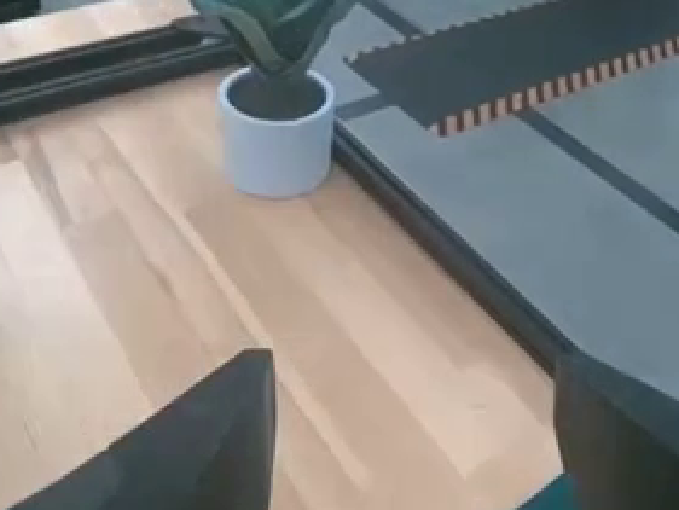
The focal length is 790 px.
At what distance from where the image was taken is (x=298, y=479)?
0.47m

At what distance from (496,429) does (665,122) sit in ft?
7.21

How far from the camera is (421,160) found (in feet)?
7.29

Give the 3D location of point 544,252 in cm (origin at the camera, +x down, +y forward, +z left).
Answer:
(-0.6, 196.6, -51.4)

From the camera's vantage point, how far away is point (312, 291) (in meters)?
0.59

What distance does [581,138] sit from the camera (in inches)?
92.19

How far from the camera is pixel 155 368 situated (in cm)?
52.8

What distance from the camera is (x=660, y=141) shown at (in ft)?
7.71

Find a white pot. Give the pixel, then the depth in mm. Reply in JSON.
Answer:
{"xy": [286, 131], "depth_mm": 627}

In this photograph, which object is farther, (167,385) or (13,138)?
(13,138)

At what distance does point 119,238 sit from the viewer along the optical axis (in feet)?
2.05

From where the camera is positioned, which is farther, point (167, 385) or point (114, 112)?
point (114, 112)

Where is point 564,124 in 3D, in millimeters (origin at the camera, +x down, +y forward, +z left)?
(-397, 2394, -684)

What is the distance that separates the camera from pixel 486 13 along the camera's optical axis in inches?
115.24

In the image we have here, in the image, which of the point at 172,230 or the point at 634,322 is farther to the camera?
the point at 634,322

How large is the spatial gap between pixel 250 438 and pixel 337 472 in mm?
402

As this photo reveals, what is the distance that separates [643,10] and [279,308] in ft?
9.43

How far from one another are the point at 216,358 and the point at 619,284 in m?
1.55
